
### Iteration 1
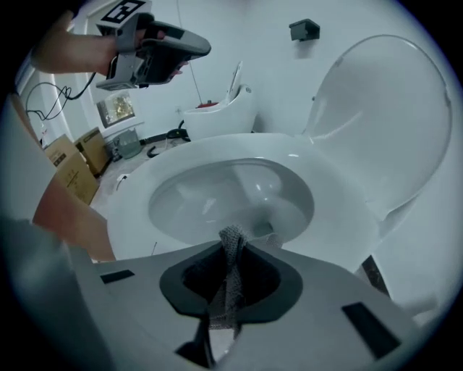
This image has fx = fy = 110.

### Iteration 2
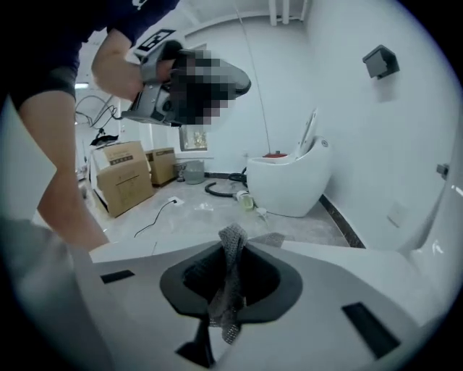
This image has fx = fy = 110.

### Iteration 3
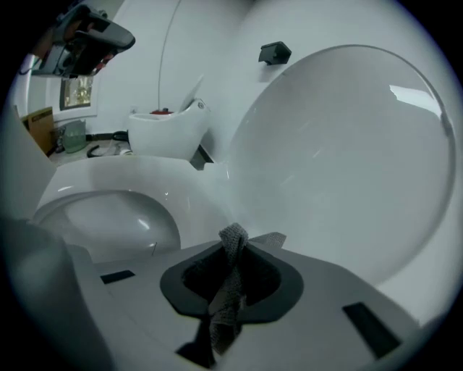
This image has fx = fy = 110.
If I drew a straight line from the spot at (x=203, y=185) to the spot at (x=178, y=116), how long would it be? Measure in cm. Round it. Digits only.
76
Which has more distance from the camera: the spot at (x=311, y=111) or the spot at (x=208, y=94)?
spot at (x=208, y=94)
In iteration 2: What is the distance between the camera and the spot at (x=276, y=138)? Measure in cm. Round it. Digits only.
140
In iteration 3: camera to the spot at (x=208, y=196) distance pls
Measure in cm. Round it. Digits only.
22
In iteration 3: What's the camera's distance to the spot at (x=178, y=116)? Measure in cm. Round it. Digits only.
67
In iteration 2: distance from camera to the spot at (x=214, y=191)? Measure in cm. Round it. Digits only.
130
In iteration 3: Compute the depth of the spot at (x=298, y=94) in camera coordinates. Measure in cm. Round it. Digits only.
16
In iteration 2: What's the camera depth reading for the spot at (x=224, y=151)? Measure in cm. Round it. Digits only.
169
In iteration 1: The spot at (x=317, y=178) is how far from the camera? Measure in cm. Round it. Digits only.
22
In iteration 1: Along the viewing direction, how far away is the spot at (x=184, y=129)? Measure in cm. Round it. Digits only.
132
